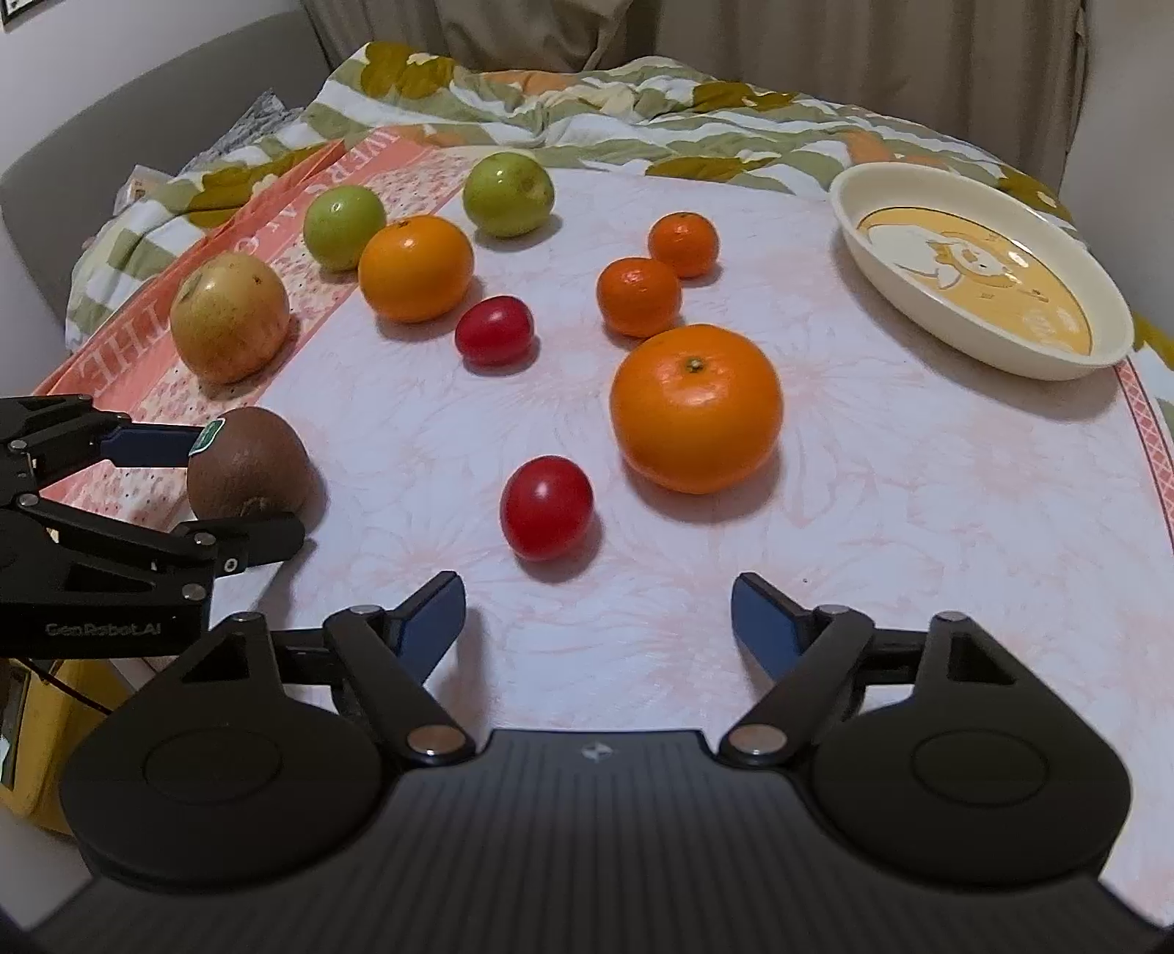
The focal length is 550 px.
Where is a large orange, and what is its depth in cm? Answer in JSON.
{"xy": [695, 395], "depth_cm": 16.2}
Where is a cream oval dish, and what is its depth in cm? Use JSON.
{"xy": [980, 269], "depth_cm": 25.9}
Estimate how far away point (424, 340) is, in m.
0.252
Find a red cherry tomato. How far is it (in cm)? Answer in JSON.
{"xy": [548, 498], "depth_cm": 16.1}
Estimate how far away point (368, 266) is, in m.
0.238
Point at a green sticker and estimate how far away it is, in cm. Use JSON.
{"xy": [210, 432], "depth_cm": 16.9}
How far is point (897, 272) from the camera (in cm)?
20.7
